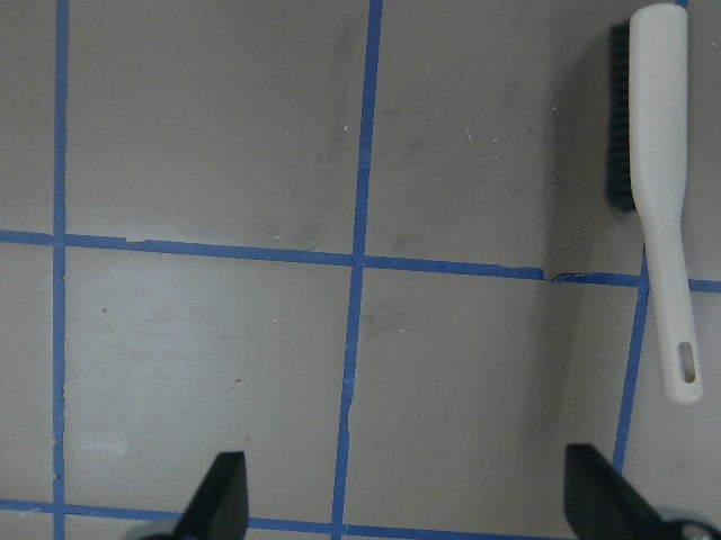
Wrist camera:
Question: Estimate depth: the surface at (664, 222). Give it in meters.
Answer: 0.367 meters.

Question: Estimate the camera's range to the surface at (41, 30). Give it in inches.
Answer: 15.8 inches.

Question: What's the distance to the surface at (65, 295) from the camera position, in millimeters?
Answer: 431 millimeters.

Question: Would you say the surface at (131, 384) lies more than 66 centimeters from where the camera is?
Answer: No.

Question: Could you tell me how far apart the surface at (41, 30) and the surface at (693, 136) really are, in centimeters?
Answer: 51.8 centimeters.

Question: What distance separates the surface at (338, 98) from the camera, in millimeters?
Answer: 410 millimeters.

